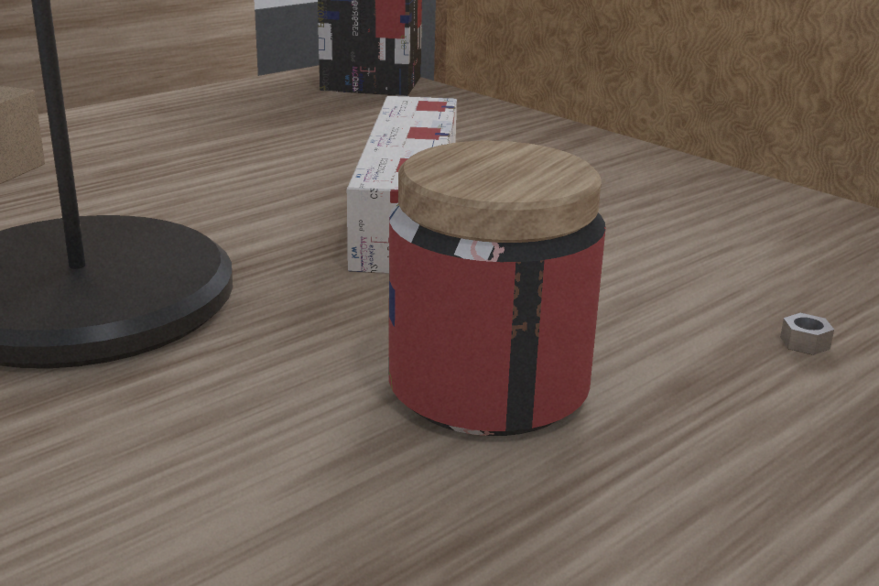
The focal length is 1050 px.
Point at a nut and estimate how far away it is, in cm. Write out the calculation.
Location: (807, 333)
Opposite edges: (782, 328), (831, 339)
Apparent size = √((831 − 782)² + (339 − 328)²) = 50 px
Physical size ≈ 2.1 cm
Depth = focal length × physical size ÷ apparent size = 1050 × 2.1 ÷ 50 = 44.1 cm
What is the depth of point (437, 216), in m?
0.37
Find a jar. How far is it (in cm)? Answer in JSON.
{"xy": [493, 285], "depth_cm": 36.9}
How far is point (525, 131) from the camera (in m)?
0.77
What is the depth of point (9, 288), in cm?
46.8
